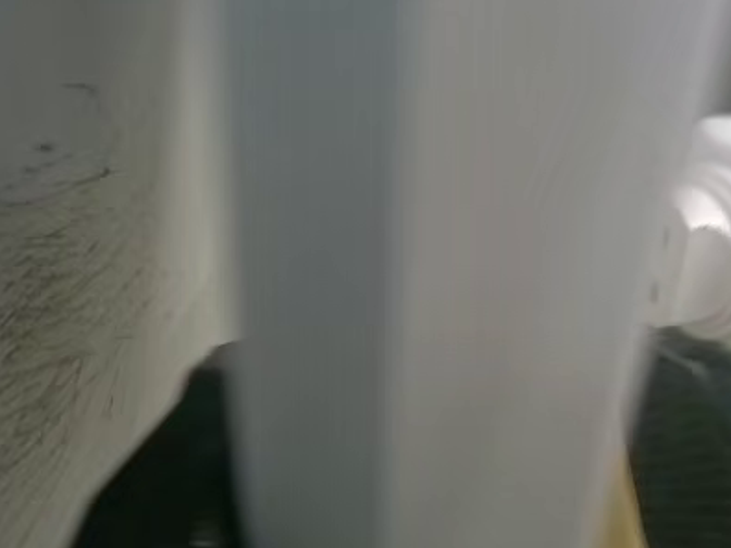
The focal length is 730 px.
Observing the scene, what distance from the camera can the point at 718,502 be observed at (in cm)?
6.3

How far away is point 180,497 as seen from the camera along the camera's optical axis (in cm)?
6.1

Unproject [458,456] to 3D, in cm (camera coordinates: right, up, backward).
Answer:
(0.7, -1.4, -5.7)

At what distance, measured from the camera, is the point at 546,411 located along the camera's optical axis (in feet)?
0.189

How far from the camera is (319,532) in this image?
0.060m

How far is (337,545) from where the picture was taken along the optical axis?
6.0 cm

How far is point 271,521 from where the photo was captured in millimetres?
61

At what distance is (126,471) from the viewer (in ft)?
0.212

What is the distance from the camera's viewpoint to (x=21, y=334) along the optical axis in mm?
97

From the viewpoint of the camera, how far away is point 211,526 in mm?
58
